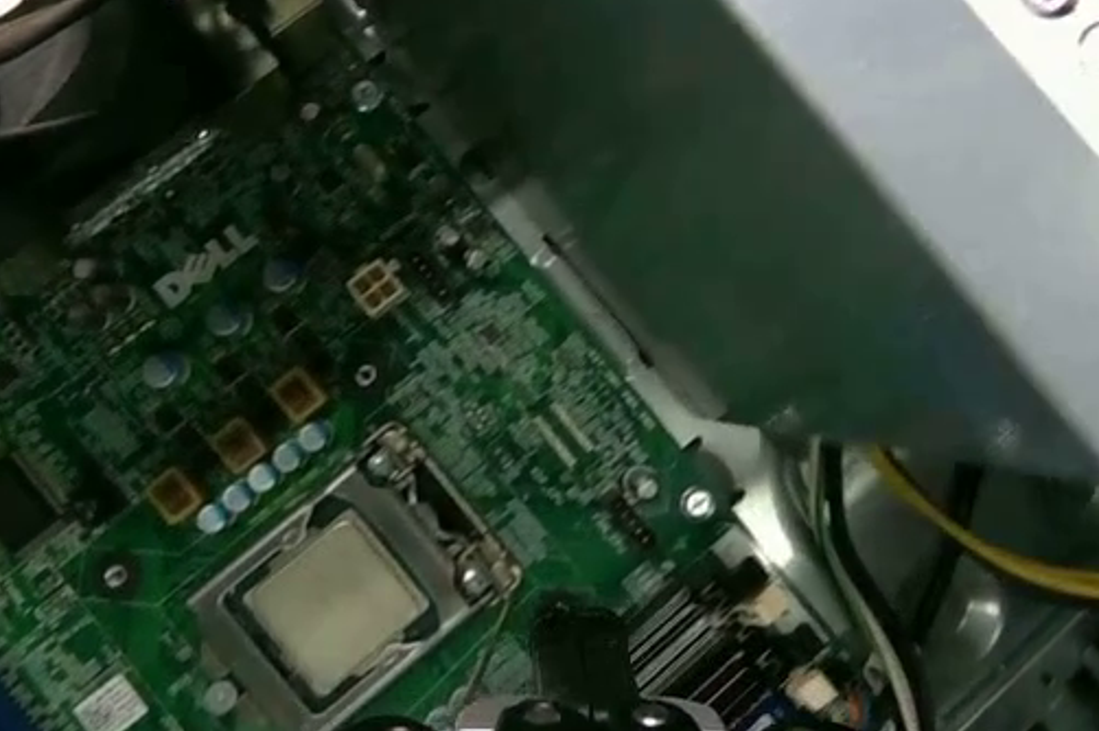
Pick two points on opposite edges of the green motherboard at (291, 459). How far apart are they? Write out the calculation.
True size ≈ 15.9 cm
Edge pixels: (9, 687), (531, 267)
Apparent size = √((531 − 9)² + (687 − 267)²) = 670 px
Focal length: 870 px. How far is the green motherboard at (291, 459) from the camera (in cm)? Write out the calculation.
Distance = focal length × true size ÷ apparent size = 870 × 15.9 ÷ 670 = 20.6 cm
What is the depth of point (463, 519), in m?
0.21
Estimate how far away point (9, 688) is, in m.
0.20
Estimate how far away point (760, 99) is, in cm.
8.8
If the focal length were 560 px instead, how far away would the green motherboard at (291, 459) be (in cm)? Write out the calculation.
Distance = focal length × true size ÷ apparent size = 560 × 15.9 ÷ 670 = 13.3 cm
